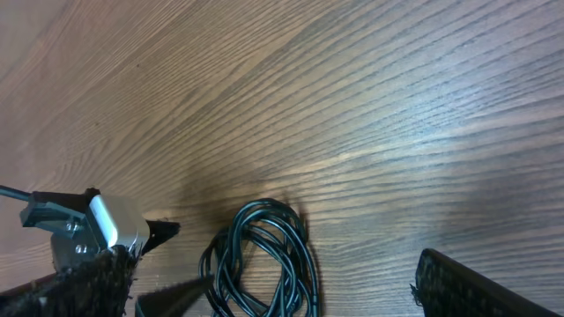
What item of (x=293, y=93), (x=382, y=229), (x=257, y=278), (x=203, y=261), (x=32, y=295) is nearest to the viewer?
(x=32, y=295)

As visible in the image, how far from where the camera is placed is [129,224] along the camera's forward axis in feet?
0.591

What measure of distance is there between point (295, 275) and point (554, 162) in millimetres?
201

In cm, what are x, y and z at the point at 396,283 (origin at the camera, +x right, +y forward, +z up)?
(9.1, 22.2, -9.9)

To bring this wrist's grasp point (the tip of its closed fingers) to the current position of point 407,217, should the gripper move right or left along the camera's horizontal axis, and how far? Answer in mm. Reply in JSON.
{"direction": "right", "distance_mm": 98}

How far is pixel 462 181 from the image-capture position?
197mm

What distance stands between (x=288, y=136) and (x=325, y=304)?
0.506ft

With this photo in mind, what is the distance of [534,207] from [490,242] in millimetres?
34

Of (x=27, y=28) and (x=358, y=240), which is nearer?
(x=358, y=240)

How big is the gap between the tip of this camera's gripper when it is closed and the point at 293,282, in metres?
0.176

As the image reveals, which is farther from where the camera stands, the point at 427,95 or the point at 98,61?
the point at 98,61

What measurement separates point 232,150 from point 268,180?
2.11 inches

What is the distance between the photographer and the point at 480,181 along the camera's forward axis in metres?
0.192

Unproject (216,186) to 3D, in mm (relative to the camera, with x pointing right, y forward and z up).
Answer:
(-69, 313, -32)

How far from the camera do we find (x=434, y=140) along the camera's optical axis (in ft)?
0.673

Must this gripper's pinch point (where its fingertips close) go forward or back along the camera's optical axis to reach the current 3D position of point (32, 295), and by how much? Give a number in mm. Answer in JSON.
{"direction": "back", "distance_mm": 33}

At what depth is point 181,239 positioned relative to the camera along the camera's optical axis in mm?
344

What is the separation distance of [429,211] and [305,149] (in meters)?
0.110

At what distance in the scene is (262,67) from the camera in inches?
10.95

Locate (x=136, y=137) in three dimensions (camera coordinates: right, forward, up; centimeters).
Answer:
(-19.3, 38.4, 2.6)

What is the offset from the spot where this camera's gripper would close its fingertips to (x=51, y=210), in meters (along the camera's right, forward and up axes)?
(-0.138, 0.077, 0.002)

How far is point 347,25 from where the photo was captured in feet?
0.769

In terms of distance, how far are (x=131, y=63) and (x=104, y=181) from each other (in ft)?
0.594

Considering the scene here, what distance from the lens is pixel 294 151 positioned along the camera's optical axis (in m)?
0.263

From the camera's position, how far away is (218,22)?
11.99 inches

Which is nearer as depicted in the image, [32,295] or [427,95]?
[32,295]

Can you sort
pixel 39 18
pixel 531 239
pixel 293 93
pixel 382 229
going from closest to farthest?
1. pixel 531 239
2. pixel 382 229
3. pixel 293 93
4. pixel 39 18
